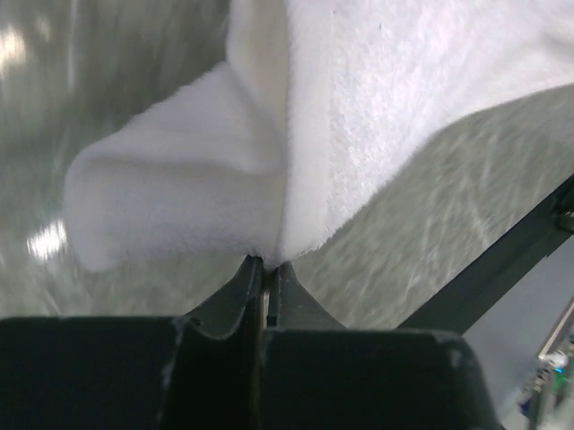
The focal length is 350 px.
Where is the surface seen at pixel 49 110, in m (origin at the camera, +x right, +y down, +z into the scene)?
(-0.118, -0.054, 0.174)

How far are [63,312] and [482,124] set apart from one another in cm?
39.0

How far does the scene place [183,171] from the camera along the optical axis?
0.192 m

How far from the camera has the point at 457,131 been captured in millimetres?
333

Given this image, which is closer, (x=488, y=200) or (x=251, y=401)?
(x=251, y=401)

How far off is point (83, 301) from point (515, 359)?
75.1 centimetres

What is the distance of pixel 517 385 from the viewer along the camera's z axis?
73.1 cm

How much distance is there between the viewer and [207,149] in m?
0.197

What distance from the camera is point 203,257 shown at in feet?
0.817

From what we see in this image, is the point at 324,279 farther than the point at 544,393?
No

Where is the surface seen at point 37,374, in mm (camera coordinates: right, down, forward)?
(-22, 14, 31)

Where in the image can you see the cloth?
(340, 107)

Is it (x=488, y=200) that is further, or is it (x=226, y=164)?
(x=488, y=200)

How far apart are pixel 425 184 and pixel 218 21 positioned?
0.238 m

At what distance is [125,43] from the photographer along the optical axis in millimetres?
179

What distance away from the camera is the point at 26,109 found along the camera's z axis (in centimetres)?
17.0

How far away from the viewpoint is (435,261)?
0.399 m

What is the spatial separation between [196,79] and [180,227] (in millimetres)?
87
